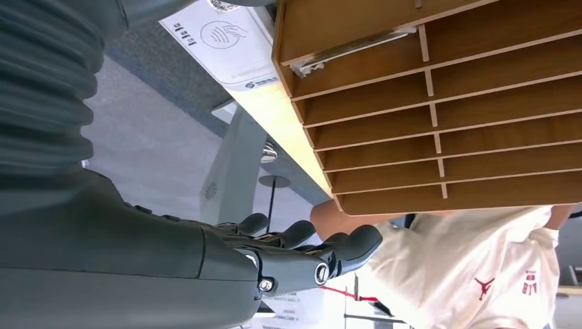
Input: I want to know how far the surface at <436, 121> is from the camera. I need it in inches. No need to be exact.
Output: 9
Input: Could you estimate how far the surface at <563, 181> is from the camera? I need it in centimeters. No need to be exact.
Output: 24
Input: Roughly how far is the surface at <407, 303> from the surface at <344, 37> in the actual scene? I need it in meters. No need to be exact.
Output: 0.67
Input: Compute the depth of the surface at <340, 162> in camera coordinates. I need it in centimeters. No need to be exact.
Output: 27
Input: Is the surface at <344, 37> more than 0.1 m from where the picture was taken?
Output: yes
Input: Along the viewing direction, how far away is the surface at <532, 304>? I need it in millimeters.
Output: 689
